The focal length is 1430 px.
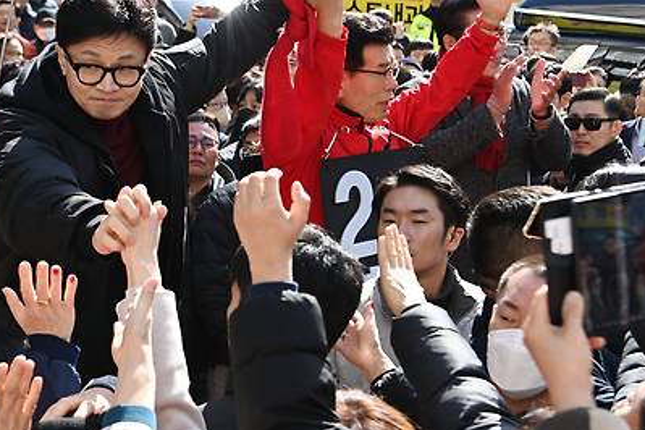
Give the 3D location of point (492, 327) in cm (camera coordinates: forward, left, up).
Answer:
(297, -35, -23)

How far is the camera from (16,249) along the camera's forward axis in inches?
127

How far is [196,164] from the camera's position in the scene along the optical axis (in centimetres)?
482

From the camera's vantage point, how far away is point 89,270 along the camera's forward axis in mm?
3247

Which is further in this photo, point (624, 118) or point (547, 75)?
point (624, 118)

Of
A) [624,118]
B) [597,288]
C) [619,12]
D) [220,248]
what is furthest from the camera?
[619,12]

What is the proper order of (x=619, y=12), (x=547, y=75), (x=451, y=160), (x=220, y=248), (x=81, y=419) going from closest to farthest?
(x=81, y=419), (x=220, y=248), (x=451, y=160), (x=547, y=75), (x=619, y=12)

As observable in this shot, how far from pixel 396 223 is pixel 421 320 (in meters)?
1.19

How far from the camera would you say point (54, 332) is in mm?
2663

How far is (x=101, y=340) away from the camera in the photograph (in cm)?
333

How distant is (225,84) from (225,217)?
369 millimetres

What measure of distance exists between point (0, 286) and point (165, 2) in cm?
1013

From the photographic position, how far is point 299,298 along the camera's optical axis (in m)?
2.24

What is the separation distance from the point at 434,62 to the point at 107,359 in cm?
615

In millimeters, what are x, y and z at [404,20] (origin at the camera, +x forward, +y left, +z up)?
(16619, -957, 2265)

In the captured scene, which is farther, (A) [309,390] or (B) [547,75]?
(B) [547,75]

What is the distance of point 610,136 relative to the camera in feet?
20.4

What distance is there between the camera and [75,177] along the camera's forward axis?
127 inches

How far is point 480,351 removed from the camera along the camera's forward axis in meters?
3.34

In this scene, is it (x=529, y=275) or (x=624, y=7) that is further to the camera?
(x=624, y=7)

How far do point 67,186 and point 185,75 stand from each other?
0.64 m

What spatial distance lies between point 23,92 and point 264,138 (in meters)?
0.96

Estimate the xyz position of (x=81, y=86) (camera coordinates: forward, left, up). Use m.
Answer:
(3.27, 0.56, 0.30)
